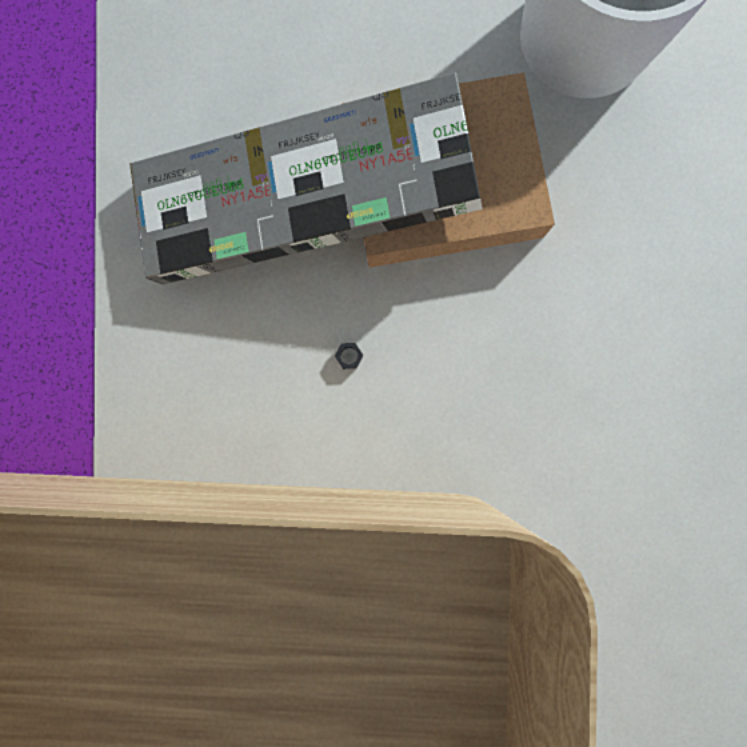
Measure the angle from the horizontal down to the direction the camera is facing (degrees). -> 85
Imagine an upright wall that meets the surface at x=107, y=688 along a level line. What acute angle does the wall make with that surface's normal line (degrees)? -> 0
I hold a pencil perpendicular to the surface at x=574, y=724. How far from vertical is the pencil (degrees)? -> 90
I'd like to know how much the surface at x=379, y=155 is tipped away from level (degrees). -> 12
